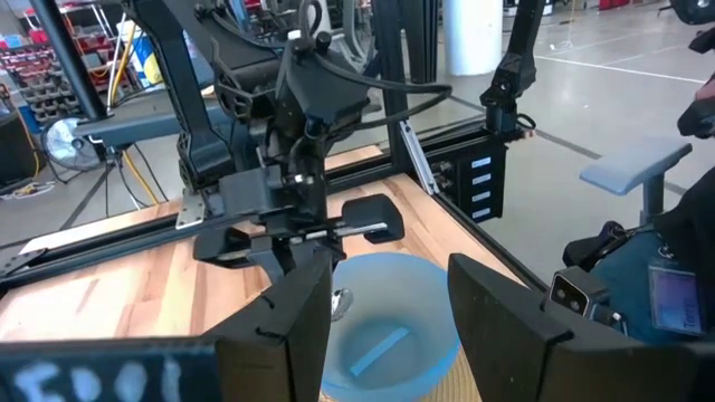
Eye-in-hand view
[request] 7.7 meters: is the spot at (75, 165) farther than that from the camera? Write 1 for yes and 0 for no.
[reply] 0
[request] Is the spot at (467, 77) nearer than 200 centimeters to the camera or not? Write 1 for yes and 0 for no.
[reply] 0
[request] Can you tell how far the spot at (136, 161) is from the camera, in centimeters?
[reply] Measured from the camera, the spot at (136, 161) is 123.8 centimeters away.
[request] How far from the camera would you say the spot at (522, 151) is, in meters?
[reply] The camera is separated from the spot at (522, 151) by 2.513 meters.
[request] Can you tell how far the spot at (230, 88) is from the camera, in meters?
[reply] From the lens, the spot at (230, 88) is about 0.341 meters away.
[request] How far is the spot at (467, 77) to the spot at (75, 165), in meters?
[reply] The estimated distance from the spot at (75, 165) to the spot at (467, 77) is 4.164 meters.
